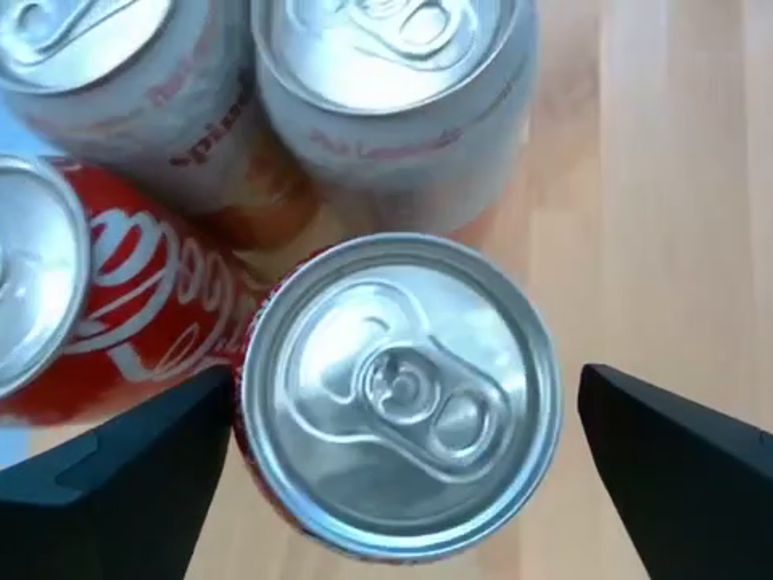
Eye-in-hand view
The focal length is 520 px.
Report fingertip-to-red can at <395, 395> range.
1.6 cm
